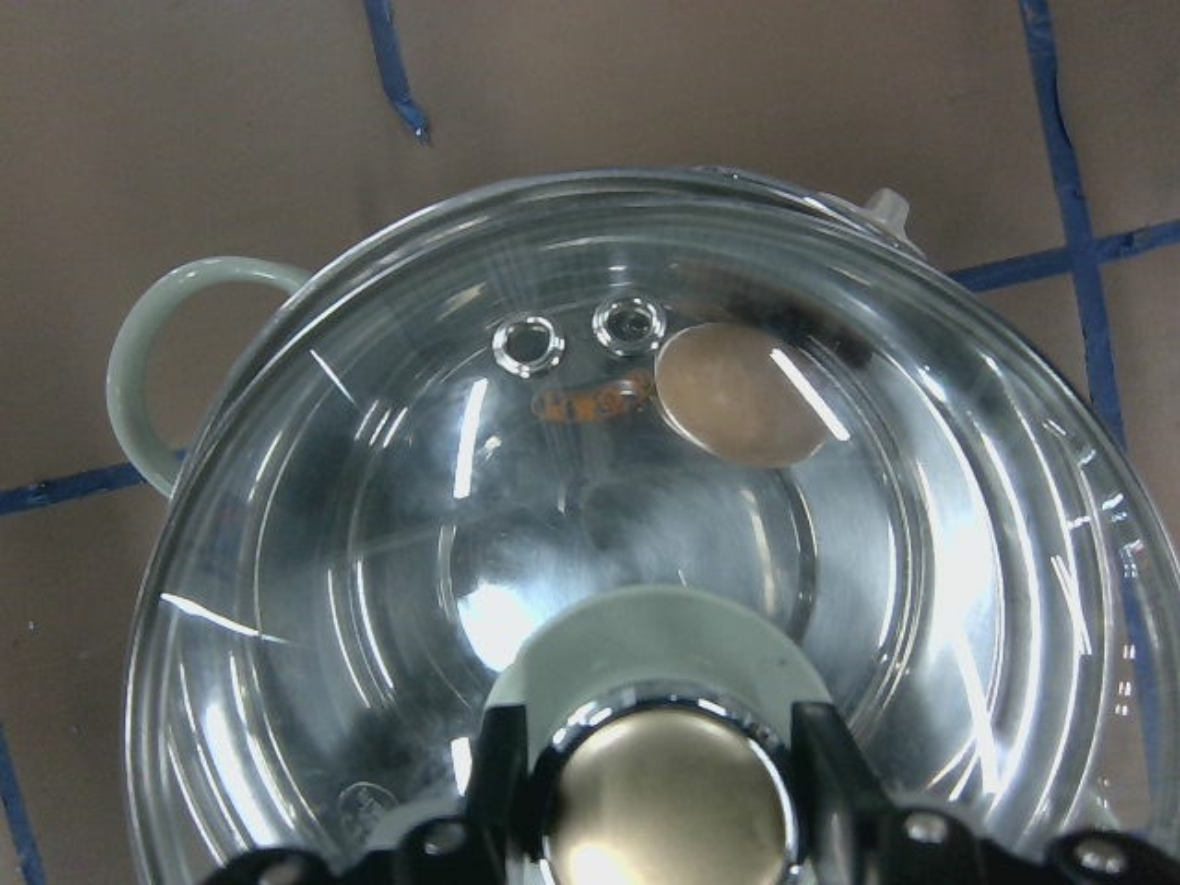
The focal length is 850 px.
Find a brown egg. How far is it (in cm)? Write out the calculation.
Location: (734, 388)
Opposite edges: (676, 429), (804, 362)
Span in pixels = √((804 - 676)² + (429 - 362)²) = 144 px
Real span ≈ 4.7 cm
Distance from the camera = focal length · real span / span in pixels = 850 · 4.7 / 144 = 27.7 cm
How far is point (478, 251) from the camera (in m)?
0.212
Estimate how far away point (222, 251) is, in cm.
34.1
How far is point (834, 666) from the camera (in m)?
0.287
